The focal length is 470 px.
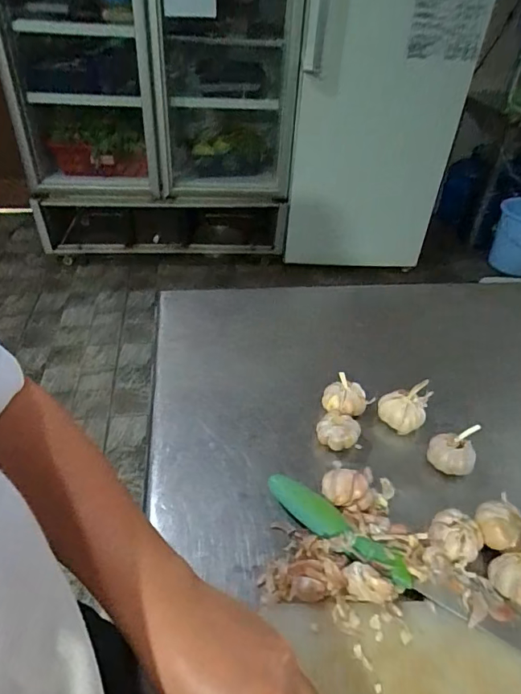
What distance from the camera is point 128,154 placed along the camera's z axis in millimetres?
2155

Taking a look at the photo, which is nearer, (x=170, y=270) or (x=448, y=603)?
(x=448, y=603)

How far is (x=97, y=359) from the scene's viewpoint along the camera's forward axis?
196.4cm

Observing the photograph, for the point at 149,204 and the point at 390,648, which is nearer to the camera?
the point at 390,648

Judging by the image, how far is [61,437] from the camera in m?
0.334

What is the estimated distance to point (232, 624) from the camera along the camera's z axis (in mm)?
267

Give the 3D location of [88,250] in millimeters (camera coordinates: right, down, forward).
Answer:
(-886, -500, 2417)

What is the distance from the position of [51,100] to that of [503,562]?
238.3 centimetres

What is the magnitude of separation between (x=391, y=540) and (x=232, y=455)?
6.77 inches

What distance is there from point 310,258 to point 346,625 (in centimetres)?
254.1

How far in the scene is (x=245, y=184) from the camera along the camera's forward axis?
2344 millimetres

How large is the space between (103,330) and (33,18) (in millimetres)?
1241

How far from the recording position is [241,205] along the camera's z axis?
2417 millimetres

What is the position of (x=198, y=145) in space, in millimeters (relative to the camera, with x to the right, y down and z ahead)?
(-339, -1109, 2579)

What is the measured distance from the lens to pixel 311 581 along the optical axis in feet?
1.206

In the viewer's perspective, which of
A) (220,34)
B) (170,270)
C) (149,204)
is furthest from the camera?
(170,270)

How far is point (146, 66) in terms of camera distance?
69.30 inches

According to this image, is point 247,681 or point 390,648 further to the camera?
point 390,648

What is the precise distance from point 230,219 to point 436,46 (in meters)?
1.248

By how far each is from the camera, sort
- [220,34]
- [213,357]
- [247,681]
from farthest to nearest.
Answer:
[220,34], [213,357], [247,681]

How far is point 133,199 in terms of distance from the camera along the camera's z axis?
2.284 meters

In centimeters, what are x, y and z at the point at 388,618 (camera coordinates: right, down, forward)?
(9.9, 21.0, 36.2)

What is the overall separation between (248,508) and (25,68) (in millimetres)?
2224
